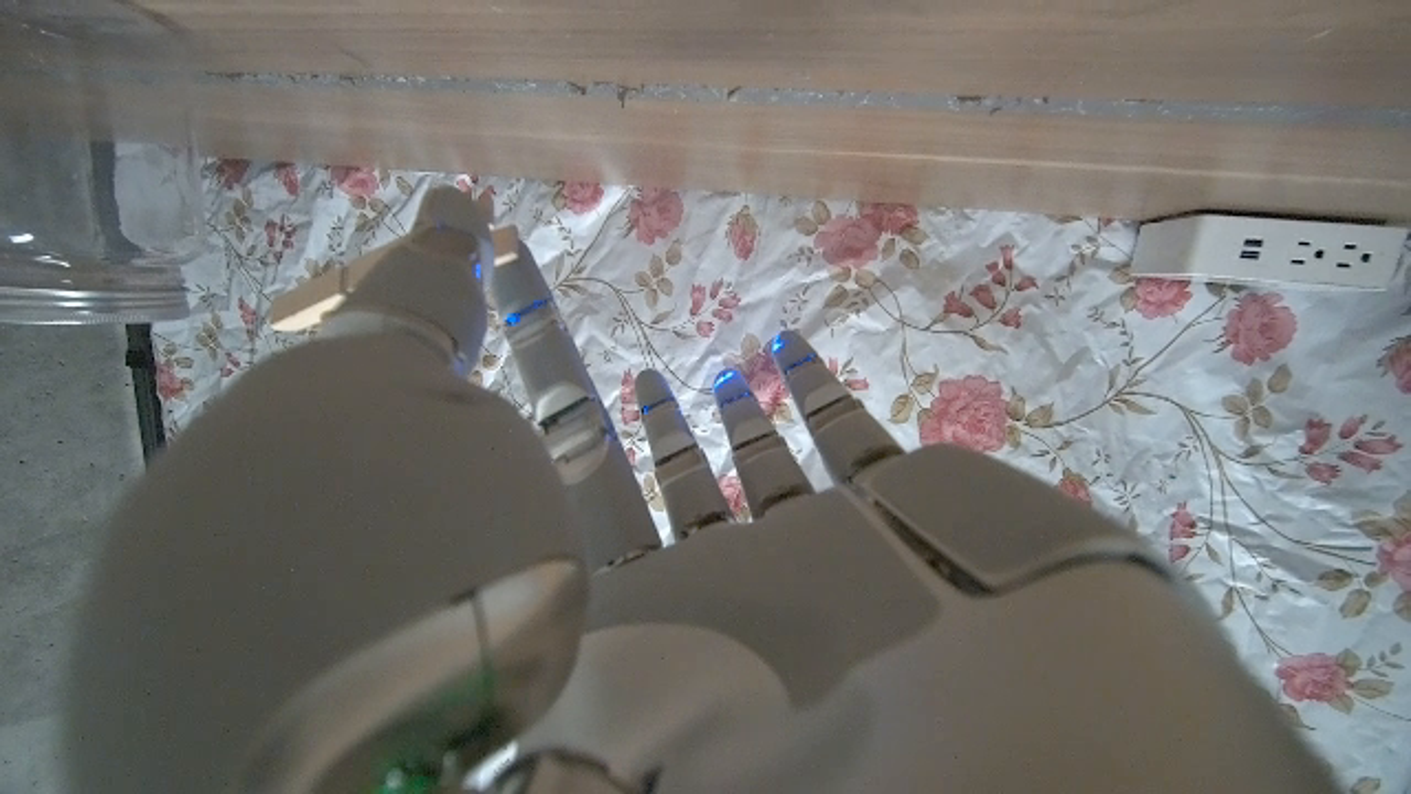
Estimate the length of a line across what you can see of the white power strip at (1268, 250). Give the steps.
Physical span ≈ 4.5 cm
Endpoints: (1267, 281), (1271, 220)
Span in pixels = √((1271 − 1267)² + (281 − 220)²) = 61 px
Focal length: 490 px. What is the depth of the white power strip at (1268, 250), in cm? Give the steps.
Depth = focal length × physical span / span in pixels = 490 × 4.5 / 61 = 36.1 cm
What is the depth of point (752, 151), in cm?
35.0
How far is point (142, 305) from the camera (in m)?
0.234
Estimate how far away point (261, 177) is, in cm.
62.0
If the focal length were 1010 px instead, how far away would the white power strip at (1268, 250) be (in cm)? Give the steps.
Depth = focal length × physical span / span in pixels = 1010 × 4.5 / 61 = 74.5 cm
